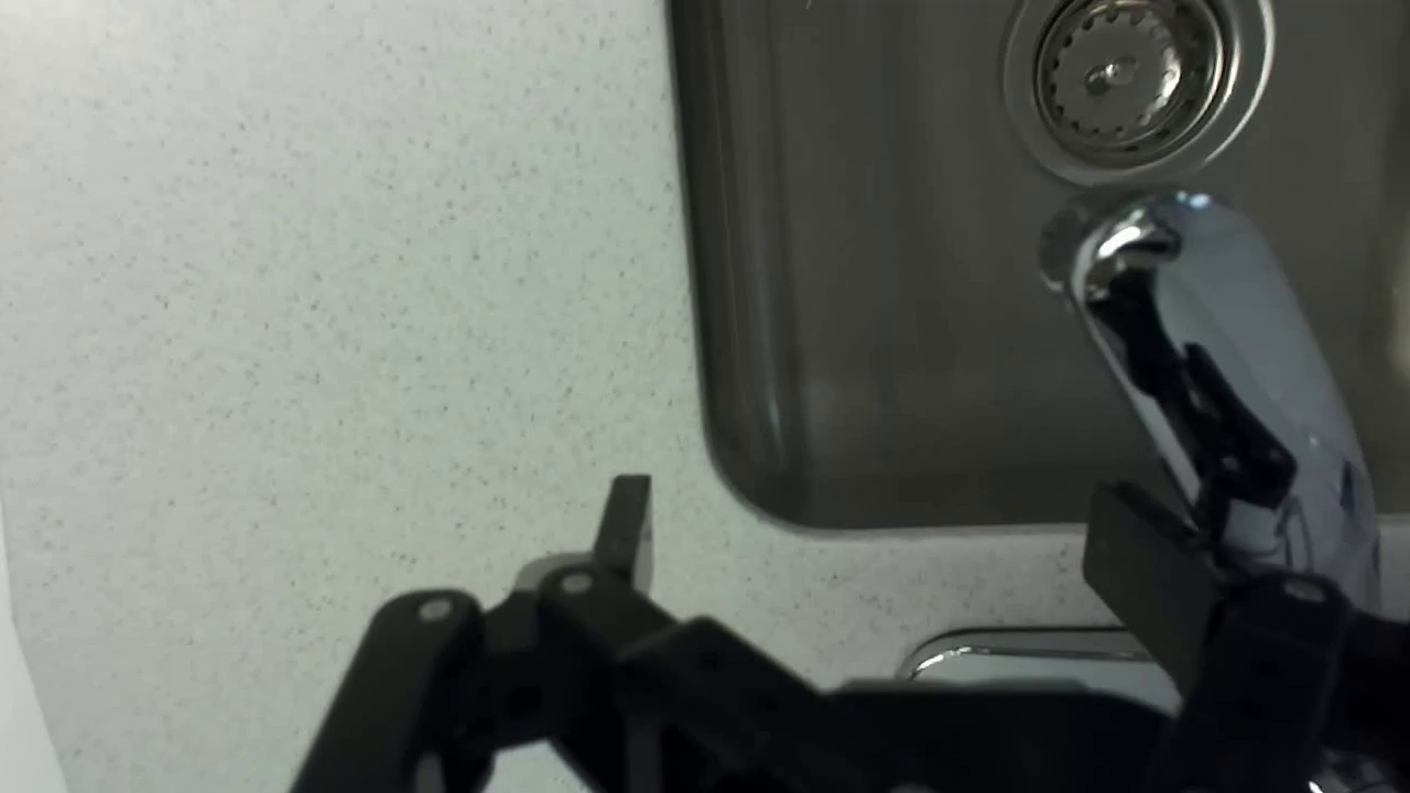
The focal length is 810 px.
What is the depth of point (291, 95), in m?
0.266
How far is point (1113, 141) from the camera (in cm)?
38.6
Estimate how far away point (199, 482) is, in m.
0.309
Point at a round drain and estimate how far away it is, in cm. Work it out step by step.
Position in the image: (1132, 73)
Opposite edges: (1006, 91), (1260, 91)
Size in pixels = 1260 - 1006 = 254 px
Actual size: about 11.3 cm
Depth = focal length * actual size / size in pixels = 810 * 11.3 / 254 = 36.0 cm
